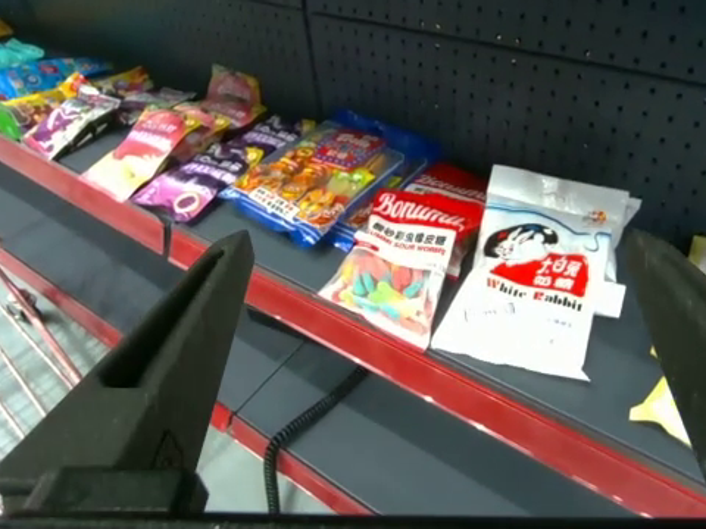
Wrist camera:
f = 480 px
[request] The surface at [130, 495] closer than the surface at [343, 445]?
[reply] yes
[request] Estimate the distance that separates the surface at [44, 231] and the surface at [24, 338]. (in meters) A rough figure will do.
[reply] 0.28 meters
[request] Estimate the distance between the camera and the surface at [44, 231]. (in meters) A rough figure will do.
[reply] 1.28 meters
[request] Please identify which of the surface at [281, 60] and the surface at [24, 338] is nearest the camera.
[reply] the surface at [281, 60]
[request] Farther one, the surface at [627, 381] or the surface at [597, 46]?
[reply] the surface at [597, 46]
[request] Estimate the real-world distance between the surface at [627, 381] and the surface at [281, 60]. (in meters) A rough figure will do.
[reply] 0.64 meters
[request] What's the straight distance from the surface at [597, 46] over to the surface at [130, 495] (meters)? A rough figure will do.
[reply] 0.55 meters
